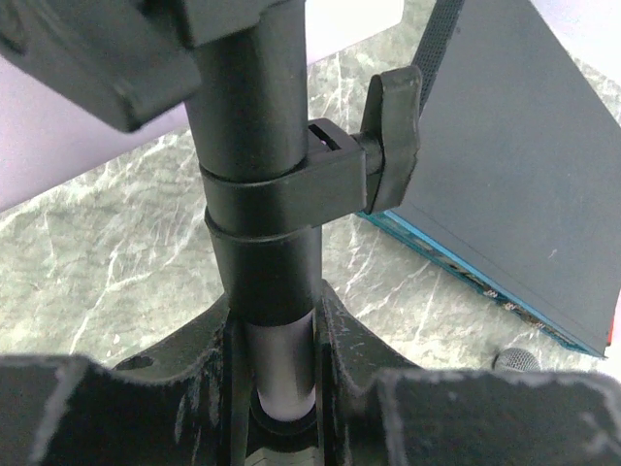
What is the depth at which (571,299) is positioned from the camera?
0.52 meters

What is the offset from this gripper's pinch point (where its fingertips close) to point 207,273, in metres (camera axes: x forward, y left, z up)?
(0.164, 0.069, -0.012)

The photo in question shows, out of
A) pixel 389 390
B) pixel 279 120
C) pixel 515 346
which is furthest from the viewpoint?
pixel 515 346

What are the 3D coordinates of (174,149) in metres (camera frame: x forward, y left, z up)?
(0.297, 0.097, 0.059)

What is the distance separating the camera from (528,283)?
464 millimetres

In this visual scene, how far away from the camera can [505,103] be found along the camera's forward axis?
42.6 cm

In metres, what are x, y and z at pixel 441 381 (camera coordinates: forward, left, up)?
(0.033, -0.010, -0.012)

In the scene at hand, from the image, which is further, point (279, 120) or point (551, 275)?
point (551, 275)

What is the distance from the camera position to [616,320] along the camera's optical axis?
0.69 metres

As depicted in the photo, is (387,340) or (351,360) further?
(387,340)

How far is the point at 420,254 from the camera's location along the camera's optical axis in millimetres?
433

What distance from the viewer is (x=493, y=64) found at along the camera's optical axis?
0.41 meters

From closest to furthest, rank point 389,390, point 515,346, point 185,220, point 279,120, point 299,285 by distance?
1. point 389,390
2. point 279,120
3. point 299,285
4. point 185,220
5. point 515,346

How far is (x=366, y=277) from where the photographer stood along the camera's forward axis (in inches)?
15.58

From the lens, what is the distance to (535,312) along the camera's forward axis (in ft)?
1.56

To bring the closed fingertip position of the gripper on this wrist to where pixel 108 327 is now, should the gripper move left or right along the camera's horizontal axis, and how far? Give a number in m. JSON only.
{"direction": "left", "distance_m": 0.128}

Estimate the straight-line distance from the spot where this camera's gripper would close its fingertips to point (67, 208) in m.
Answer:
0.19

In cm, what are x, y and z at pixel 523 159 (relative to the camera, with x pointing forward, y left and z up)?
(44.8, -22.7, 7.8)

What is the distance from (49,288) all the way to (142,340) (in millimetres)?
69

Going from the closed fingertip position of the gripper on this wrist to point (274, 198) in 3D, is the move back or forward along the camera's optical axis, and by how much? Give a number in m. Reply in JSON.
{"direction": "back", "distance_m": 0.068}

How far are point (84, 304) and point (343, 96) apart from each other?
26.4 cm

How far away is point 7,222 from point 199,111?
0.785 ft

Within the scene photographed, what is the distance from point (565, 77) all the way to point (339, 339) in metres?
0.53

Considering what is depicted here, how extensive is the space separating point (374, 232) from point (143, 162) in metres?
0.21

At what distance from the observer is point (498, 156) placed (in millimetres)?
424

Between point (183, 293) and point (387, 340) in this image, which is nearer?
point (183, 293)

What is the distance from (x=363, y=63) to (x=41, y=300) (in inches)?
12.57
